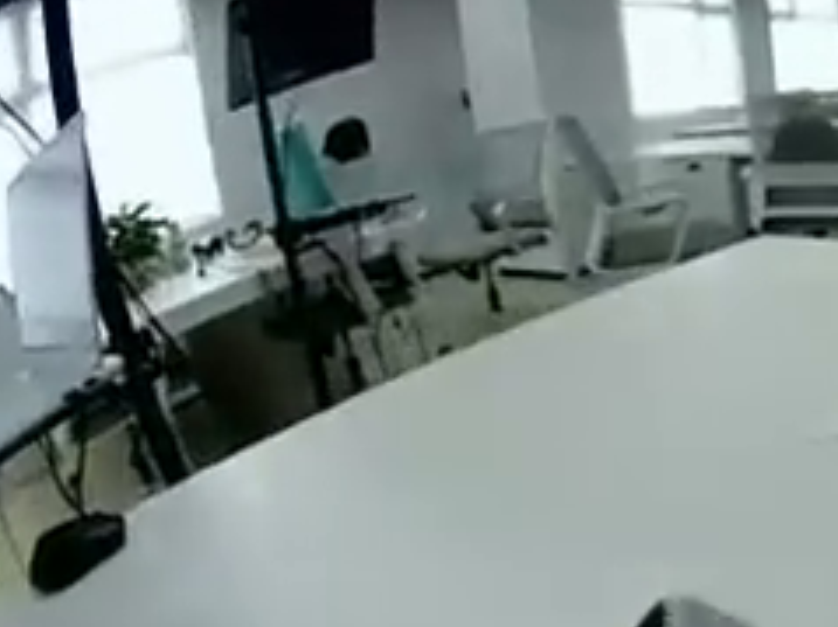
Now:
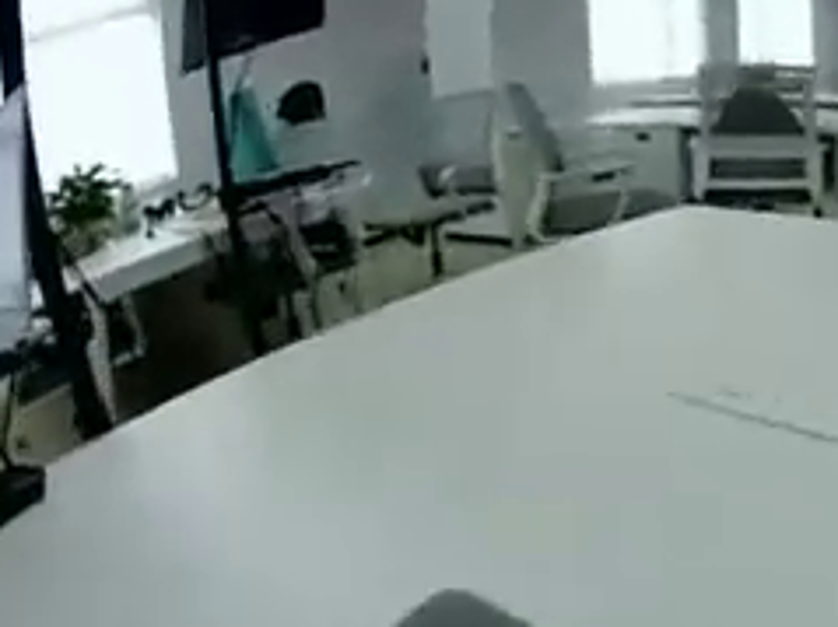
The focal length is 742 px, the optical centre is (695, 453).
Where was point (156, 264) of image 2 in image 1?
[212, 301]
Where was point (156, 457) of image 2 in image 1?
[240, 508]
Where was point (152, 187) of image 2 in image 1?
[199, 226]
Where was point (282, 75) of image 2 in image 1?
[327, 111]
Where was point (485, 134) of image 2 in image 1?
[535, 168]
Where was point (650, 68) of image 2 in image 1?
[688, 98]
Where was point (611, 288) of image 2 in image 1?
[710, 323]
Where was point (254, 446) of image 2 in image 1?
[353, 496]
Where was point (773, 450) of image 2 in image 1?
out of view
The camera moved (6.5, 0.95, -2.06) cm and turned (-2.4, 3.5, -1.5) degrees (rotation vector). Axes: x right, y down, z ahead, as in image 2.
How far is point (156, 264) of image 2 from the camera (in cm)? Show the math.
In image 1: (212, 301)
Lens distortion: too large to triangulate
Estimated depth ≈ 159.1 cm
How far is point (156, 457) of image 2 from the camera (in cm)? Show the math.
In image 1: (240, 508)
Lens distortion: too large to triangulate
Estimated depth ≈ 50.5 cm
